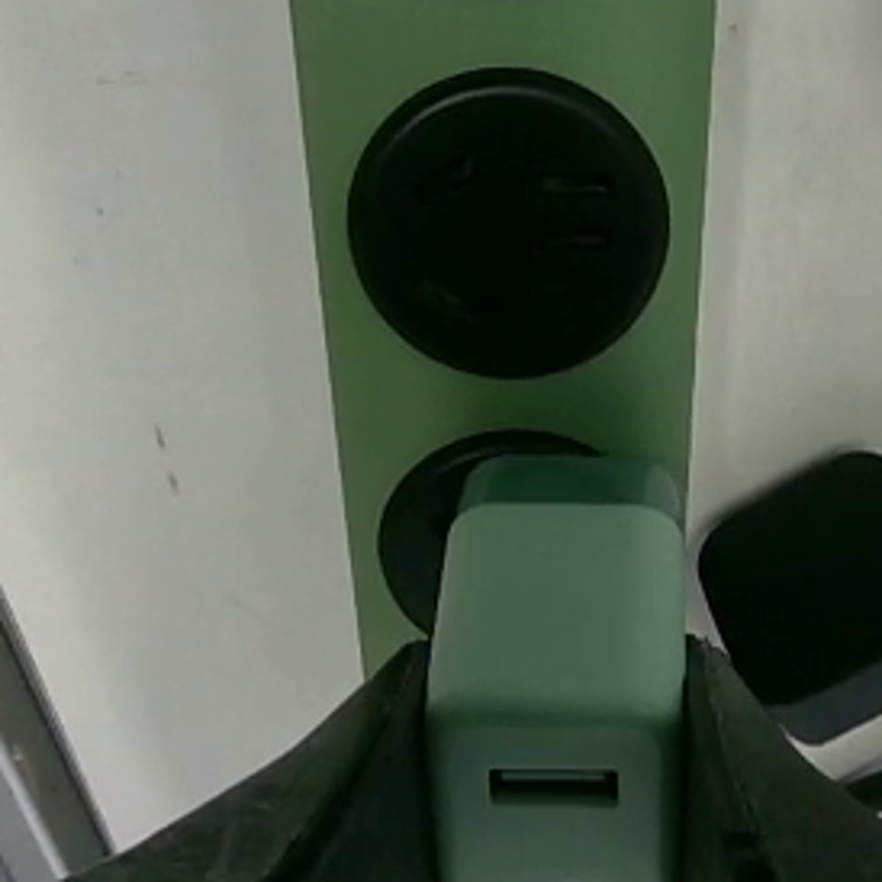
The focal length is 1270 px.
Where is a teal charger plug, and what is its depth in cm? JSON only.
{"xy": [561, 613], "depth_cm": 12.8}
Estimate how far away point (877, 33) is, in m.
0.165
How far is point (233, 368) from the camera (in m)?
0.186
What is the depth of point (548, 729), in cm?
11.9
